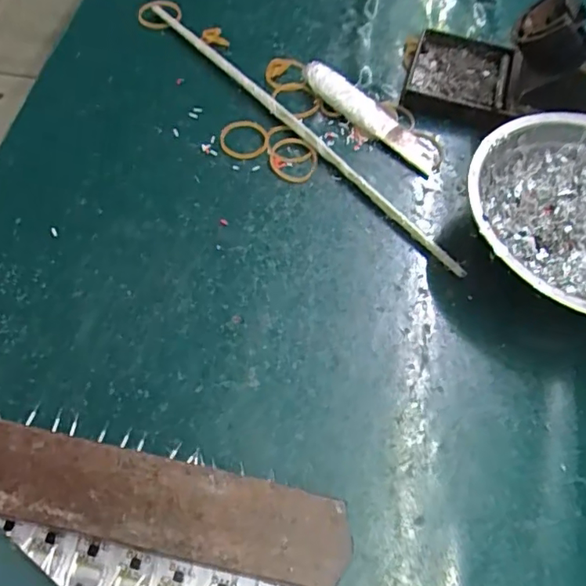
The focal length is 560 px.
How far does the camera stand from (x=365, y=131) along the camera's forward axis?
33.6 cm

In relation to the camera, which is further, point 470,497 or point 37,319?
point 37,319

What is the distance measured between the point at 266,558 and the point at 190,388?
0.083m

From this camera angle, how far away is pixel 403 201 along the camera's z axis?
1.042ft

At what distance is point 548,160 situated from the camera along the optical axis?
12.21 inches

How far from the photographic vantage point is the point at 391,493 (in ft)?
0.785

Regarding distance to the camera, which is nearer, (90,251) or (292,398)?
(292,398)

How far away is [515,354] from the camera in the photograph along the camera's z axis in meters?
0.274

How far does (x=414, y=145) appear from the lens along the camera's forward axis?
0.335m

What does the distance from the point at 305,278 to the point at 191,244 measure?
0.064m

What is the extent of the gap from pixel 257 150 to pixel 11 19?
123.1 centimetres

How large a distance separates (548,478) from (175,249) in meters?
0.211

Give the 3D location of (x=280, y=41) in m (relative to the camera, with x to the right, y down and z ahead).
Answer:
(-0.009, -0.171, 0.376)

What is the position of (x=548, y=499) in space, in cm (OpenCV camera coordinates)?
(11.1, 9.0, 24.2)

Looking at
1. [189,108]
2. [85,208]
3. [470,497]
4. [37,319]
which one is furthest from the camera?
[189,108]

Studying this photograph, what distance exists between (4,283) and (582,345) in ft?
0.955

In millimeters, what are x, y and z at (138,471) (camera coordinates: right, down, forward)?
(-62, 72, 223)

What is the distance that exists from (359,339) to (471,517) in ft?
0.304

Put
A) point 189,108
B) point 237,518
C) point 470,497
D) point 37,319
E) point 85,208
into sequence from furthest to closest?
1. point 189,108
2. point 85,208
3. point 37,319
4. point 470,497
5. point 237,518

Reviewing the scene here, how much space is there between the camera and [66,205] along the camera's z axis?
30.3 centimetres

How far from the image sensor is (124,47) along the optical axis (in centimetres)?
37.0

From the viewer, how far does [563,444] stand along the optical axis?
254 millimetres
